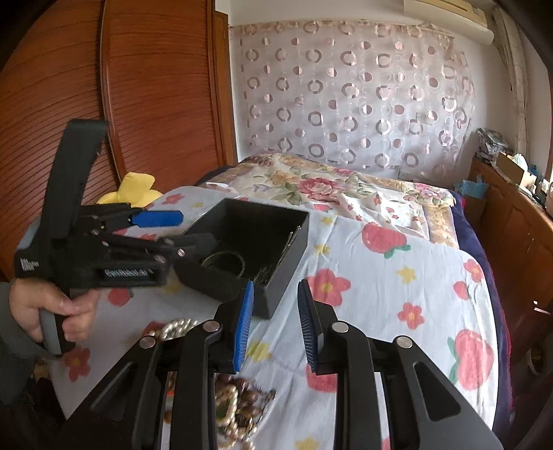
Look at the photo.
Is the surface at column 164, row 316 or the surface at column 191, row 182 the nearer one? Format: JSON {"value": "surface at column 164, row 316"}
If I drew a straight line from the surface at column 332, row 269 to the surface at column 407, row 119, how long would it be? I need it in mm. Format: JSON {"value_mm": 1911}
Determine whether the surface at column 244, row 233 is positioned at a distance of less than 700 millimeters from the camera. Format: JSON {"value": true}
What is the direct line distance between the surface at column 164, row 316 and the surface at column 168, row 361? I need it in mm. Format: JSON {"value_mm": 177}
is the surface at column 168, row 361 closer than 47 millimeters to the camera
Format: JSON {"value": false}
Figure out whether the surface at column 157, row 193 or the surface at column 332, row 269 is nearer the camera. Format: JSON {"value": "surface at column 332, row 269"}
